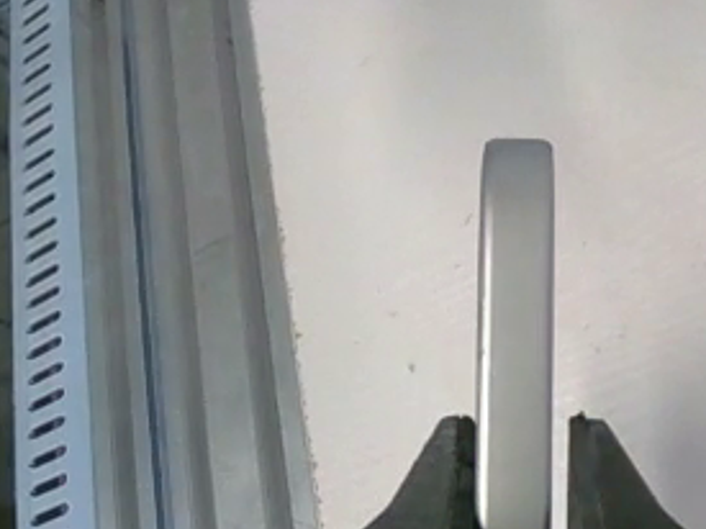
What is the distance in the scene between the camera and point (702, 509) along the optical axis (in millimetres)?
279

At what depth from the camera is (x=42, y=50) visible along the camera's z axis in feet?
1.682

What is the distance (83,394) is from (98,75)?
13.9 cm

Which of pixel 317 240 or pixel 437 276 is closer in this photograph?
pixel 437 276

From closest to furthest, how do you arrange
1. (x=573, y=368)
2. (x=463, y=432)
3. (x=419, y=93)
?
(x=463, y=432) → (x=573, y=368) → (x=419, y=93)

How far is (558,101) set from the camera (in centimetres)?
34.8

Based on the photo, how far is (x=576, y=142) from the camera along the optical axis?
339 mm

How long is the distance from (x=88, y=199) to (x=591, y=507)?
0.379 meters

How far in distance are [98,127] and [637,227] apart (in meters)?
0.244

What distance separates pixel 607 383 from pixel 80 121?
26.5 cm

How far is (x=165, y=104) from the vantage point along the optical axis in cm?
45.3

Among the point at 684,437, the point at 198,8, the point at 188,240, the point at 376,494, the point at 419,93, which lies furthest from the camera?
the point at 198,8

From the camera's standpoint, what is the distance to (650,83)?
1.086 ft

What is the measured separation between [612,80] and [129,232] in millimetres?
196

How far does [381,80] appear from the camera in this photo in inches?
15.45

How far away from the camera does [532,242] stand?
0.117 meters

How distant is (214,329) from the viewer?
1.309 ft

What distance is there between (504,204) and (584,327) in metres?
0.205

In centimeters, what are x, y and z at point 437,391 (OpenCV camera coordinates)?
(2.7, 3.9, 33.7)

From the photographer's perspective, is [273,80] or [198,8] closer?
[273,80]

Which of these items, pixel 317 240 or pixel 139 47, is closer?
pixel 317 240

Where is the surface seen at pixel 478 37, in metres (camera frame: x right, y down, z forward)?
(0.043, -0.076, 0.375)

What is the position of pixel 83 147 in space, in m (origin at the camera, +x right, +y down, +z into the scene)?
(-0.106, -0.046, 0.472)
